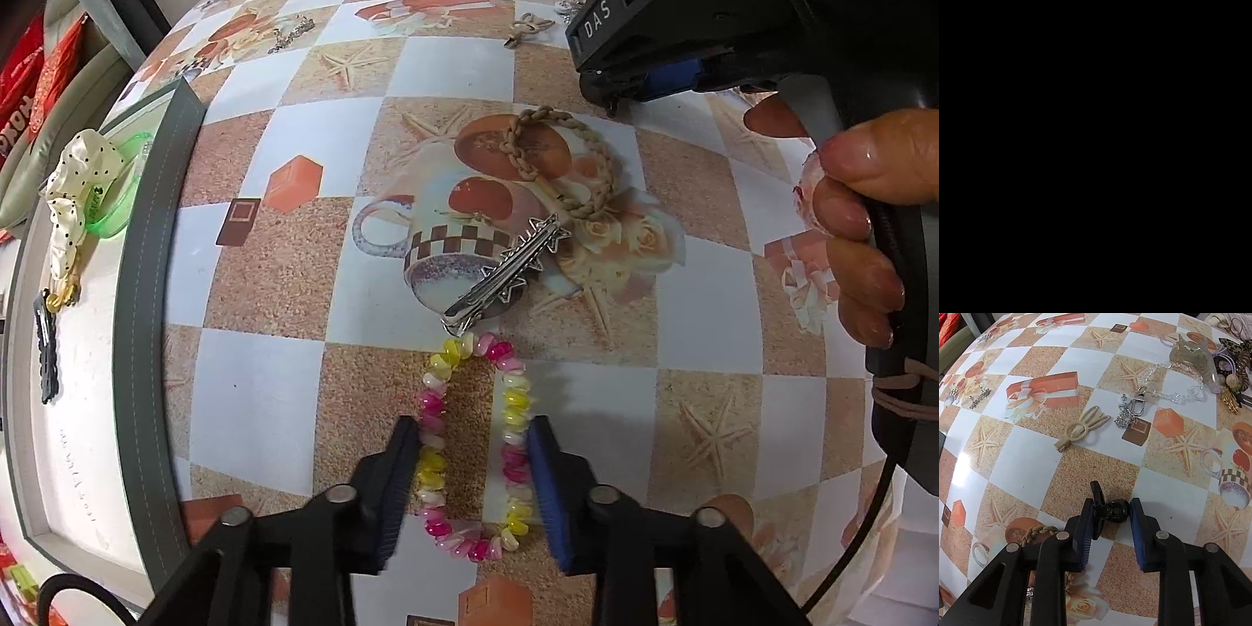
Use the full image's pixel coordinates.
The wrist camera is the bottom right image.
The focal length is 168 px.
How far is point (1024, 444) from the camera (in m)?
0.145
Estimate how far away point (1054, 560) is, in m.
0.060
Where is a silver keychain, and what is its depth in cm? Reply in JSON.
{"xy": [1132, 409], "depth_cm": 15.3}
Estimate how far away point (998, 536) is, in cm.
12.0
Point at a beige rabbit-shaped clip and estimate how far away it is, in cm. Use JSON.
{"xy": [1083, 431], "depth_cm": 14.7}
